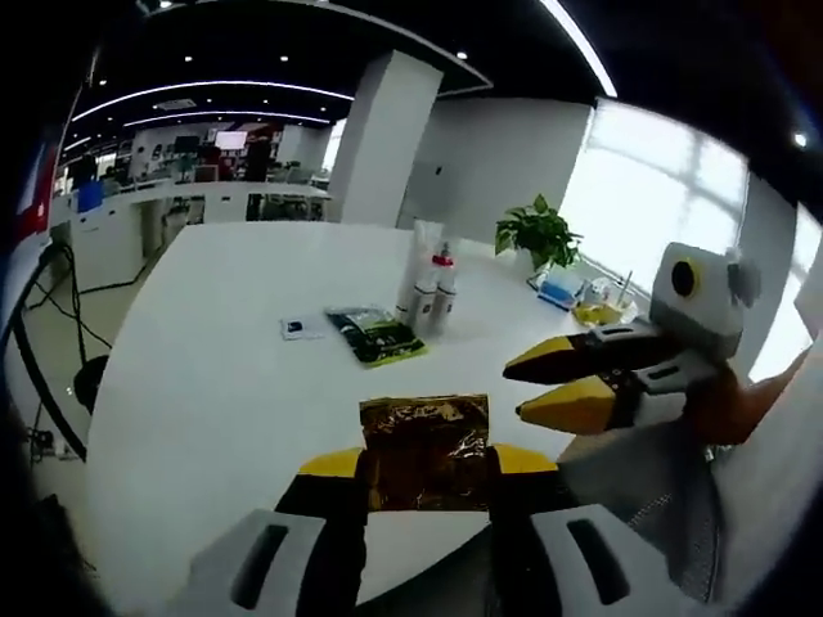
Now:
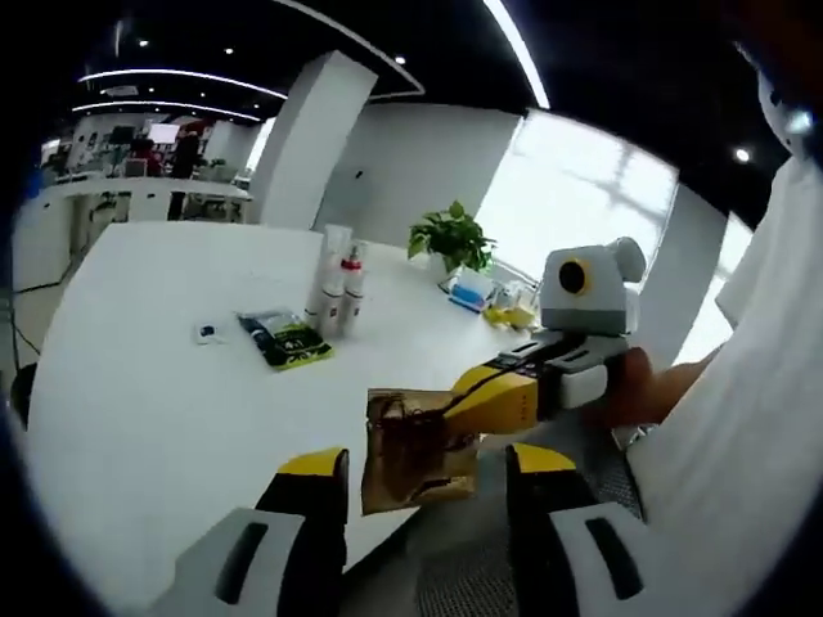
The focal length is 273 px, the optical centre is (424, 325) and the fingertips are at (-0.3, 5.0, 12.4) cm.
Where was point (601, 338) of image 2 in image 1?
[695, 355]
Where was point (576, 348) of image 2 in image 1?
[667, 361]
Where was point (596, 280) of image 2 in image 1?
[705, 286]
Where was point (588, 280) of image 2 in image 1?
[697, 284]
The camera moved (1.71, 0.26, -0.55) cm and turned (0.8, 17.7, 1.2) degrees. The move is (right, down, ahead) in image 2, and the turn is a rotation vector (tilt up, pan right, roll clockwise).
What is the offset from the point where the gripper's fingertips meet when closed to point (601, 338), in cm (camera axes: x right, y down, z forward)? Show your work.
Match in image 1: (695, 355)
Lens distortion: too large to triangulate
Depth by eye ~ 16.5 cm
Right of the camera ~ 12.7 cm
Down from the camera ~ 0.9 cm
From the fingertips = (right, down, depth) - fingertips = (12.7, 0.9, 16.5) - (-0.3, 5.0, 12.4) = (13.0, -4.1, 4.1) cm
Between the fingers? no
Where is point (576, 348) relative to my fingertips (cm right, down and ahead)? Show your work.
Match in image 1: (667, 361)
Lens distortion: too large to triangulate
Depth by eye ~ 16.4 cm
Right of the camera ~ 10.4 cm
Down from the camera ~ 1.6 cm
From the fingertips = (right, down, depth) - fingertips = (10.4, 1.6, 16.4) - (-0.3, 5.0, 12.4) = (10.7, -3.4, 4.0) cm
Between the fingers? no
